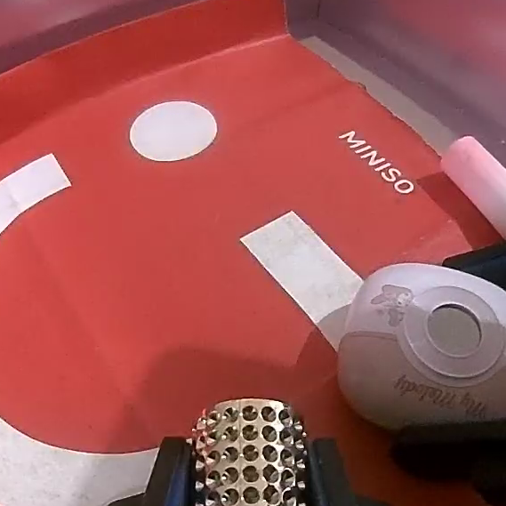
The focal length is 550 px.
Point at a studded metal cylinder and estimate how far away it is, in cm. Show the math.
Pixel: (252, 493)
Edge pixels: (196, 482), (306, 480)
Apparent size = √((306 − 196)² + (482 − 480)²) = 110 px
Physical size ≈ 2.2 cm
Depth = focal length × physical size ÷ apparent size = 550 × 2.2 ÷ 110 = 11.0 cm
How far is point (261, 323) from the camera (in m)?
0.15
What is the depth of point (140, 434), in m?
0.13
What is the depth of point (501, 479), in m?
0.10
